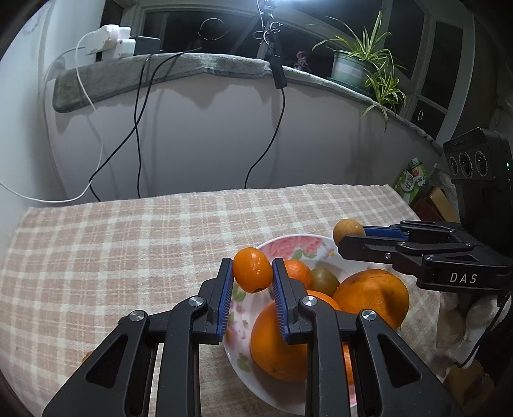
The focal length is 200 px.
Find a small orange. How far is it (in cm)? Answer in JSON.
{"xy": [252, 269], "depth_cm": 10.6}
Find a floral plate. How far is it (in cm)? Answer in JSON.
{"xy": [316, 251], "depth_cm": 20.2}
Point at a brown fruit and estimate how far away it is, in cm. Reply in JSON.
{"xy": [348, 226], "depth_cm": 13.9}
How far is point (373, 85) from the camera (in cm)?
30.1
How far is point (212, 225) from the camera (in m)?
0.23
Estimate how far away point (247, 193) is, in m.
0.29
